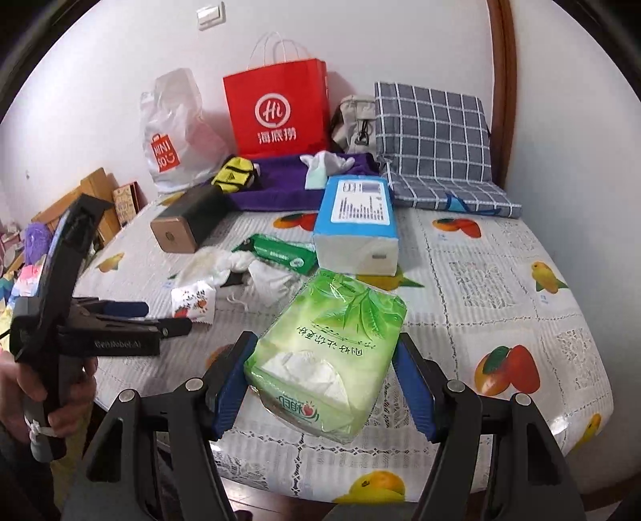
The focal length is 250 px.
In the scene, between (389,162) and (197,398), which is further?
(389,162)

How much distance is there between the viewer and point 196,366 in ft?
0.667

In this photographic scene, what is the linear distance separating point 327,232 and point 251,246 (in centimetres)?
12.8

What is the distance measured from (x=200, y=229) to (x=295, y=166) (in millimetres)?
293

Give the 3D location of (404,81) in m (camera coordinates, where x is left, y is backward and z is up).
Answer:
(-0.207, -0.481, 0.499)

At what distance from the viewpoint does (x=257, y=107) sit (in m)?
0.464

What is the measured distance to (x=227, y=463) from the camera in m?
0.137

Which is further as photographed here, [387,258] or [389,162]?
[389,162]

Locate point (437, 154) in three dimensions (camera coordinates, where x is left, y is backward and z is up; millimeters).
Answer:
(-235, -440, 248)

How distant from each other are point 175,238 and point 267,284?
7.60 inches

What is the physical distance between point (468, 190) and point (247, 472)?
20.17 inches

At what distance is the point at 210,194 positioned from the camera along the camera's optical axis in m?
0.366

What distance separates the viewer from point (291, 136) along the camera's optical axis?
1.676ft

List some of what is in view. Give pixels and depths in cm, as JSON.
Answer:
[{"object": "bench", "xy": [501, 281], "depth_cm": 25.2}]

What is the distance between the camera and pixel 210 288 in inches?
10.95

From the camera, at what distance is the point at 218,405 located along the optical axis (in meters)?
0.064

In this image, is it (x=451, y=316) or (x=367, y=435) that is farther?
(x=451, y=316)

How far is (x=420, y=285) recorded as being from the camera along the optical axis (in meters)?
0.259
